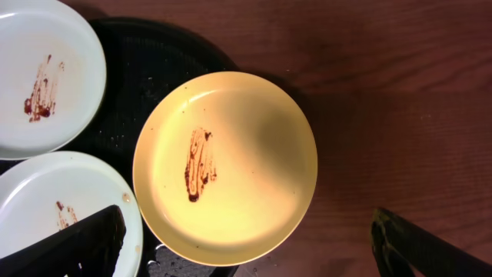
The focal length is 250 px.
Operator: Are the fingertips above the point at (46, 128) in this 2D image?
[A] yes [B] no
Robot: B
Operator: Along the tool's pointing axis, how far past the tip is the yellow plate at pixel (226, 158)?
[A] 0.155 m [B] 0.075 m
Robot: A
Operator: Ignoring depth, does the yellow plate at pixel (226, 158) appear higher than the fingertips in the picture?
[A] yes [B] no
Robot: A
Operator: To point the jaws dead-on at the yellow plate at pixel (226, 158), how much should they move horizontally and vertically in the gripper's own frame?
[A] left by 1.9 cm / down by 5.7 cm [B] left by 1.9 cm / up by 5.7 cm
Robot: A
